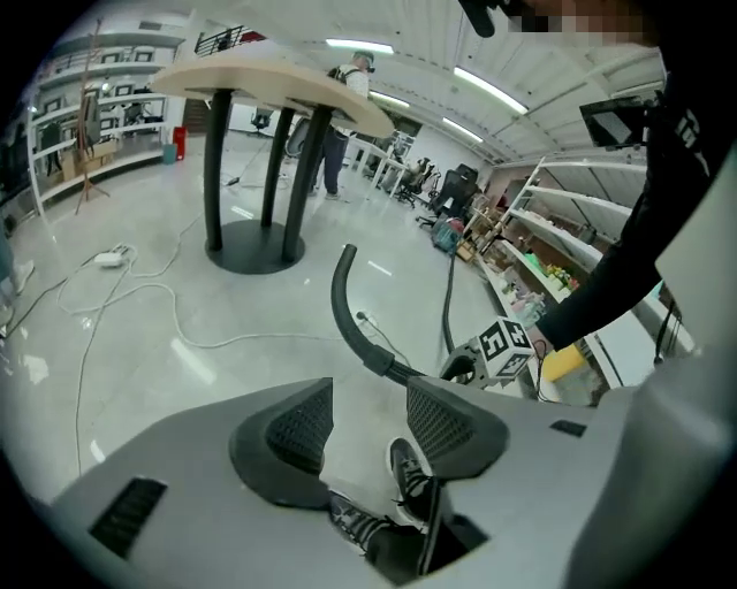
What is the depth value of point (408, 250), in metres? 1.76 m
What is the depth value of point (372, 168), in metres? 4.81 m
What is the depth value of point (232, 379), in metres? 0.43 m
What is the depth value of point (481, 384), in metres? 0.27 m
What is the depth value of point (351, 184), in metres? 3.27 m
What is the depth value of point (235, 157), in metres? 2.12 m
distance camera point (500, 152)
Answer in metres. 3.67 m
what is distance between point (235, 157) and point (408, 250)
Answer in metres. 3.41 m
